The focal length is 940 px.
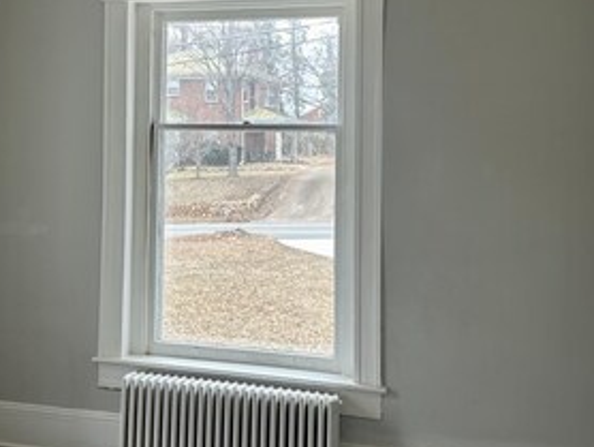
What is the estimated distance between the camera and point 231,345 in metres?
4.60

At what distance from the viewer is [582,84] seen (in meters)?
4.04

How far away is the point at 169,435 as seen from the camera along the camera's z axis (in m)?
4.38

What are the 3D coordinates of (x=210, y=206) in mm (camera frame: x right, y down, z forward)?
(-425, -85, 4586)

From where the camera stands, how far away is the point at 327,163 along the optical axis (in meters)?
4.45

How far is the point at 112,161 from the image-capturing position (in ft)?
14.9

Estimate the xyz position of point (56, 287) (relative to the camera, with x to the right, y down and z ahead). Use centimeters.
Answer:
(-120, 32, 465)

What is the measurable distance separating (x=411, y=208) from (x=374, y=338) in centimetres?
60

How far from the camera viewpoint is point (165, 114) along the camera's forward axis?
181 inches

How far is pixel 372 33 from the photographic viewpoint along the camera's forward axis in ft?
13.8

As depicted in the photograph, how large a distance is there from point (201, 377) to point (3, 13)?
2080 mm

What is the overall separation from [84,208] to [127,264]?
1.15 feet

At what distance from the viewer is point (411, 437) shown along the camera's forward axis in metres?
4.32

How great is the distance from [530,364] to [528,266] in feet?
1.34

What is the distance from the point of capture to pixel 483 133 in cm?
415

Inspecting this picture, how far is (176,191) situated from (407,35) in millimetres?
1349

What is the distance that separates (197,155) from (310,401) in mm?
1268

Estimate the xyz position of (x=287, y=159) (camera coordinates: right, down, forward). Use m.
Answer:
(-0.05, -0.31, 4.48)
